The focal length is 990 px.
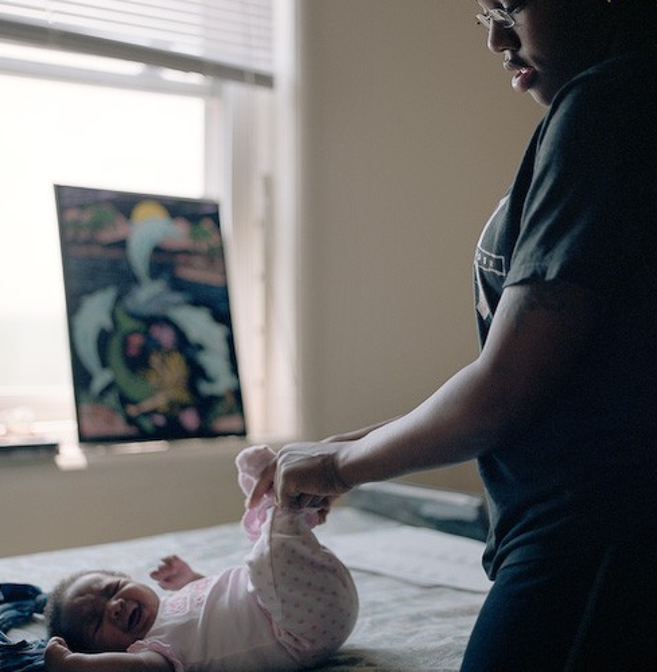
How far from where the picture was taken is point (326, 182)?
2938mm

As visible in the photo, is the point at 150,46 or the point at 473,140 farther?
the point at 473,140

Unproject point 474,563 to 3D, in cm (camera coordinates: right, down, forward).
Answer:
(29, 44, 195)

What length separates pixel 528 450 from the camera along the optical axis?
895 mm

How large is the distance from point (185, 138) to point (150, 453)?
3.17 feet

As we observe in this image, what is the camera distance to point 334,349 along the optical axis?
2.98 metres

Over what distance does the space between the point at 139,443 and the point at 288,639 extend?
1.34 metres

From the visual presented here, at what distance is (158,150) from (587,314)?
2279 millimetres

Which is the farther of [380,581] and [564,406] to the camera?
[380,581]

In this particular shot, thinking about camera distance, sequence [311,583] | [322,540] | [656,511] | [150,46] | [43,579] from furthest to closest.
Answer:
[150,46] → [322,540] → [43,579] → [311,583] → [656,511]

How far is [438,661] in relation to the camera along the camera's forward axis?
4.59 feet

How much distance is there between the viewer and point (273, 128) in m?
2.94

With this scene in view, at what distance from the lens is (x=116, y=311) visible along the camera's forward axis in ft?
8.58

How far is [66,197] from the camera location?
8.52 feet

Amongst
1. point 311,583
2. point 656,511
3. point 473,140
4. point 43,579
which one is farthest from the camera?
point 473,140

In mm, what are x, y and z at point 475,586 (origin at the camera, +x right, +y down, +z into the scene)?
(263, 446, 1781)

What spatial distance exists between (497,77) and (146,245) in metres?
1.35

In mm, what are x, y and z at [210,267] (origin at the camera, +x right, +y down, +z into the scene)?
(-333, -194, 2787)

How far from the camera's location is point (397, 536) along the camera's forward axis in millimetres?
2158

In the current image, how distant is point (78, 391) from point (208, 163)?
33.2 inches

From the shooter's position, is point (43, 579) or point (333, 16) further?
point (333, 16)

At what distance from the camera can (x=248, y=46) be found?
112 inches

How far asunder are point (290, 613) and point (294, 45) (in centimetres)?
193
